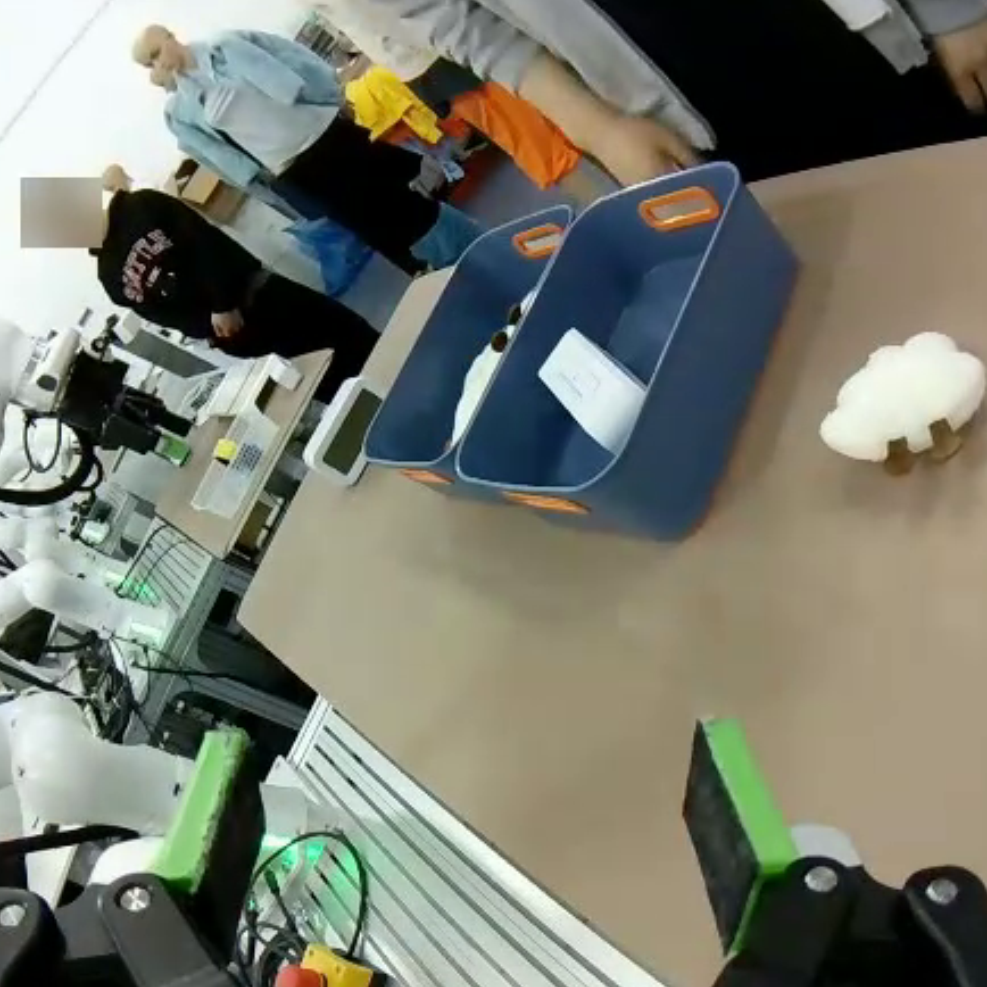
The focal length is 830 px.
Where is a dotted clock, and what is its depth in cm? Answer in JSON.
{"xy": [594, 383], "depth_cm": 56.5}
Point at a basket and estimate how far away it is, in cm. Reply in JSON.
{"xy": [722, 292], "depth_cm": 51.3}
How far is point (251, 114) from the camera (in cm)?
253.2
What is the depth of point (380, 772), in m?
0.97
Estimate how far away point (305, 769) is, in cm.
112.5
